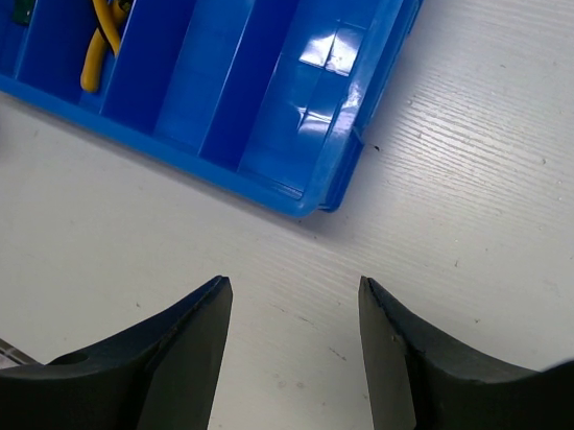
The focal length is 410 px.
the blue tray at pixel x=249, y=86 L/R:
left
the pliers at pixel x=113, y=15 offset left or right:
left: 154 mm
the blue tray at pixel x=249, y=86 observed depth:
286 mm
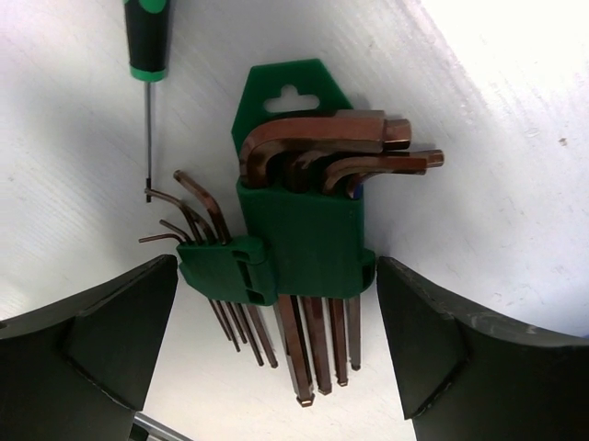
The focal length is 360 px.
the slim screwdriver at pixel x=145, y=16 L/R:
left
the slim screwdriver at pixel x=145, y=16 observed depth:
91 mm
